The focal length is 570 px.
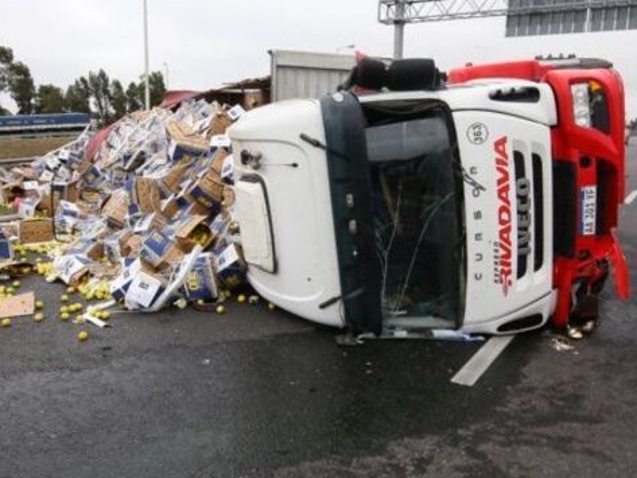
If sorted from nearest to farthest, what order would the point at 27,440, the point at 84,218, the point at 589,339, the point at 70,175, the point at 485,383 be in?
1. the point at 27,440
2. the point at 485,383
3. the point at 589,339
4. the point at 84,218
5. the point at 70,175

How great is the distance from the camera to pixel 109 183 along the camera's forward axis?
1006 centimetres

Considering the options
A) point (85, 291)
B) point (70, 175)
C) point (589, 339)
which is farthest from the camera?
point (70, 175)

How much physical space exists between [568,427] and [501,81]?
243cm

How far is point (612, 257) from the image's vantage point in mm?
4728

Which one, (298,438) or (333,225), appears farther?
(333,225)

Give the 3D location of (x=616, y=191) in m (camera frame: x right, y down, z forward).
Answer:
(2.24, -0.36, 4.48)

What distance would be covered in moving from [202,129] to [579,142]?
20.4ft

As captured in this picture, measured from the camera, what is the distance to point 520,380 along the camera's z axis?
13.0 feet

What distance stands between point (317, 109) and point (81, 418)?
2.50 meters

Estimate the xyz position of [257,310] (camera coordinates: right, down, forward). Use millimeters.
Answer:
(-565, 657, 5309)

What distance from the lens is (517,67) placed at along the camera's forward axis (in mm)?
5289

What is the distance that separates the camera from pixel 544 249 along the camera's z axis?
4.33 meters

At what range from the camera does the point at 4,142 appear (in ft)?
132

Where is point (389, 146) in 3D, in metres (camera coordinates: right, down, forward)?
(0.50, -0.65, 4.04)

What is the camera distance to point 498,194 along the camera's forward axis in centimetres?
403

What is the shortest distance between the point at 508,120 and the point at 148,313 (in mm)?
3441

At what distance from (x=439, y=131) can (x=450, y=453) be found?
6.76 ft

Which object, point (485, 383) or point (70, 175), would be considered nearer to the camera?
point (485, 383)

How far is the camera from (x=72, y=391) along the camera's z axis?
3735mm

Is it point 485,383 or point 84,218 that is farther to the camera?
point 84,218

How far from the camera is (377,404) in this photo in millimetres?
3621

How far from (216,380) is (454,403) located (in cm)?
156
